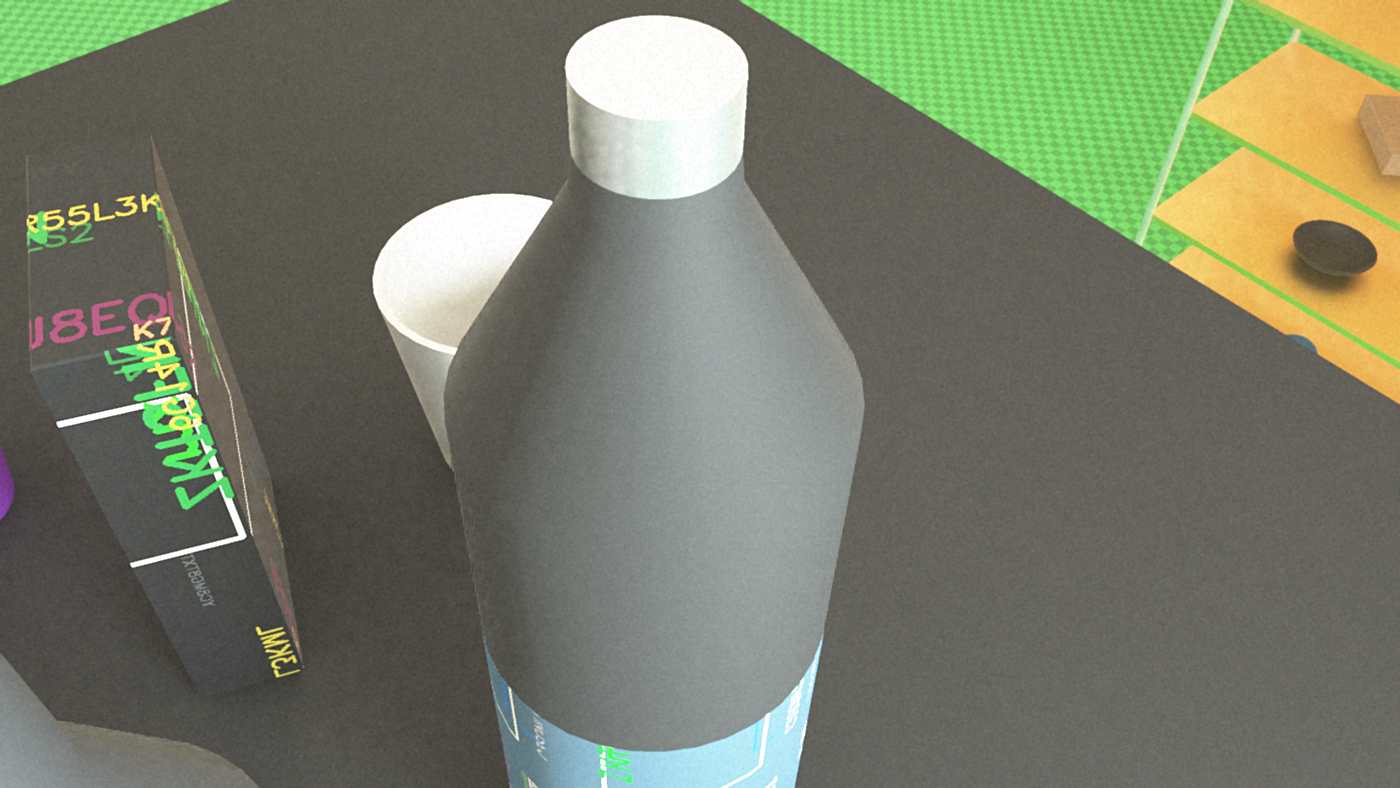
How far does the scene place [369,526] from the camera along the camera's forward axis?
52.8 centimetres

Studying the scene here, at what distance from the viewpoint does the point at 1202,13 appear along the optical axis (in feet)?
7.517

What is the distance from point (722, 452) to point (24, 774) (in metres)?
0.122

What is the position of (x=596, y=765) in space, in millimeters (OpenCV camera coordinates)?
(-25, 89, 307)

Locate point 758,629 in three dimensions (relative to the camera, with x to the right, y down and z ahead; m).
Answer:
(0.012, 0.050, 0.271)

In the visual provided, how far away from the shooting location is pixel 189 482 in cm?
39.2

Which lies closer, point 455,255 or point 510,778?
point 510,778

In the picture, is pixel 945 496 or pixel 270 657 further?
pixel 945 496

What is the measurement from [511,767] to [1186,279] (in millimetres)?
444

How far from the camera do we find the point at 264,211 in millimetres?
658

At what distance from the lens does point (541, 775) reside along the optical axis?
0.329 meters

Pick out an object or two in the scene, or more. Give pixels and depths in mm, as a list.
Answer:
- bottle (653, 443): 233 mm

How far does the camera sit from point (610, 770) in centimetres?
30.7

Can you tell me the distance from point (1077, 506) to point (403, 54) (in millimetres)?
467

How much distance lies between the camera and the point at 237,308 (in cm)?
61.1

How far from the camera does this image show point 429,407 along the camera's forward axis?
0.509 meters

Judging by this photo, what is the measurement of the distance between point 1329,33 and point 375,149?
3.081 ft

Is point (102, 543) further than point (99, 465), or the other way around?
point (102, 543)
